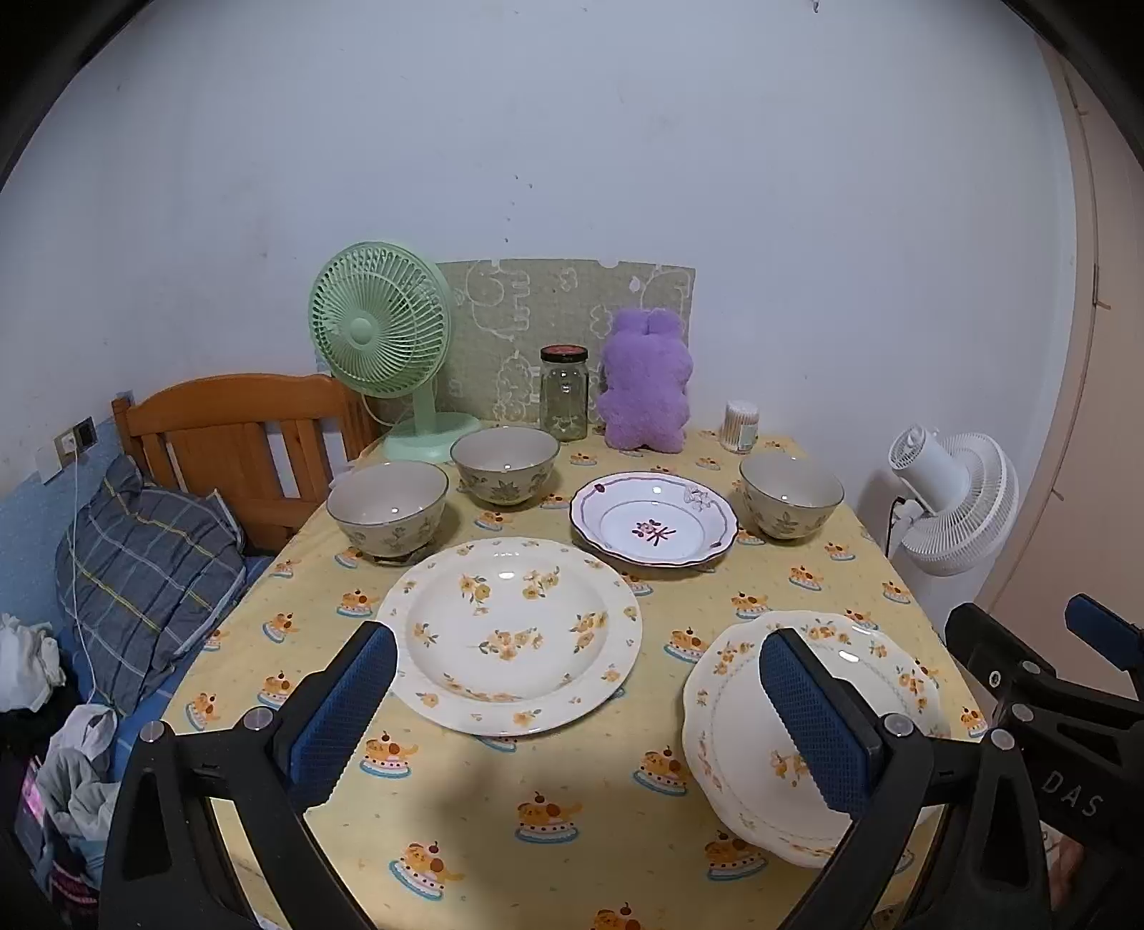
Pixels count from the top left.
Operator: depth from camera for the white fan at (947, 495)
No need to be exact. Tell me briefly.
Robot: Maybe 559 millimeters.
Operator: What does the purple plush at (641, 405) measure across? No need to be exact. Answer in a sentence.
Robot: My estimate is 121 millimeters.
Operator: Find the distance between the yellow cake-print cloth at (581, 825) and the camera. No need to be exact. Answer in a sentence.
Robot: I'd say 208 millimeters.
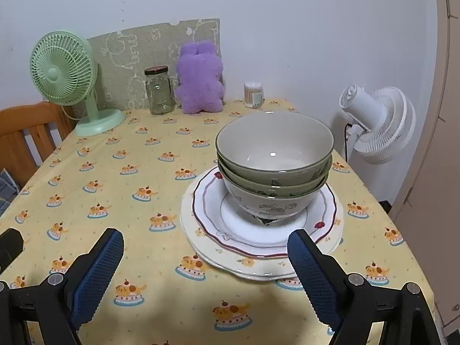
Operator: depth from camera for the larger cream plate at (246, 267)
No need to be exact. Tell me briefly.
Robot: Maybe 200 millimeters.
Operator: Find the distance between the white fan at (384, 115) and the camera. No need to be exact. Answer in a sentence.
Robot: I'd say 545 millimeters.
